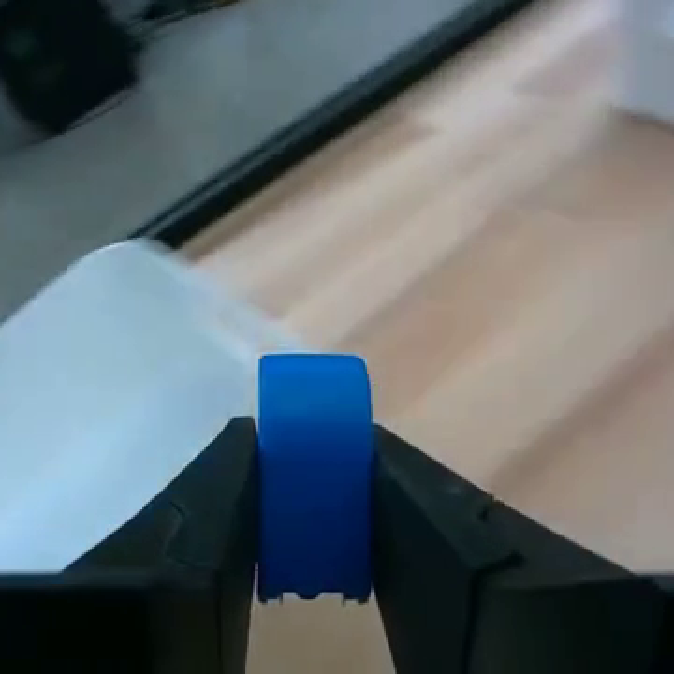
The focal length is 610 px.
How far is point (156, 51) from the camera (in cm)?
257.4
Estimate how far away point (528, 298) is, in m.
0.29
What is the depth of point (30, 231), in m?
2.02
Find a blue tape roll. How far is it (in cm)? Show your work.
Pixel: (315, 467)
Endpoints: (315, 354), (315, 596)
Size in the image = 596 - 354 = 242 px
Actual size ≈ 3.7 cm
Depth = focal length × actual size / size in the image = 610 × 3.7 / 242 = 9.3 cm
